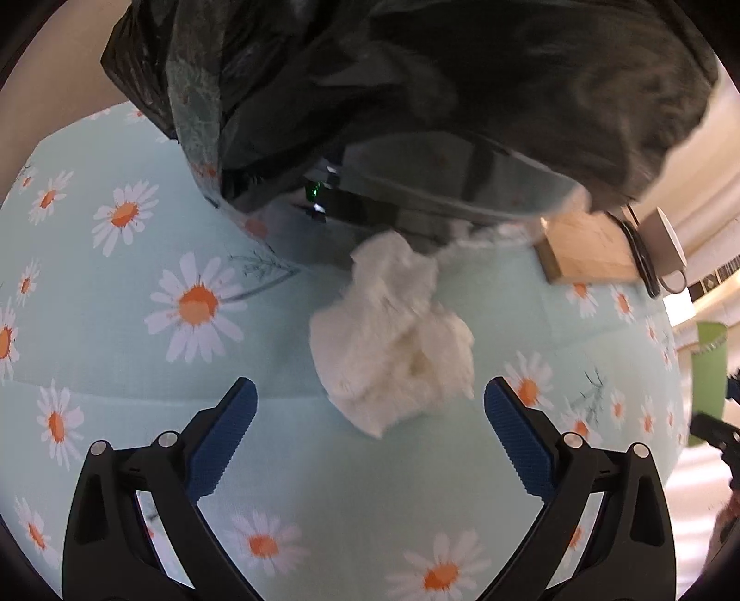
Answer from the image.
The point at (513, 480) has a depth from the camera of 0.136 m.
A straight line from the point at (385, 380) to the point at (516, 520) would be 0.144 m long.
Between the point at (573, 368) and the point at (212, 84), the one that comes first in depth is the point at (212, 84).
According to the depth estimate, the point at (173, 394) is 0.110 m from the camera.
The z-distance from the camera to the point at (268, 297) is 0.142 m.
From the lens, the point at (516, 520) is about 0.125 m away.
